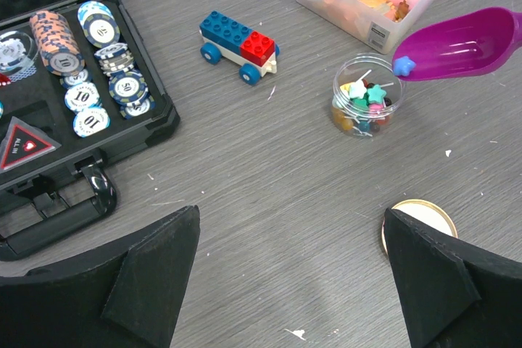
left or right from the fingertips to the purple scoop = right
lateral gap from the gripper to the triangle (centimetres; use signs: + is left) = 28.2
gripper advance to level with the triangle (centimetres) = 15.5
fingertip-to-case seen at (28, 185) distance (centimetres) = 31.9
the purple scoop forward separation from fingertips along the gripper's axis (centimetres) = 21.2
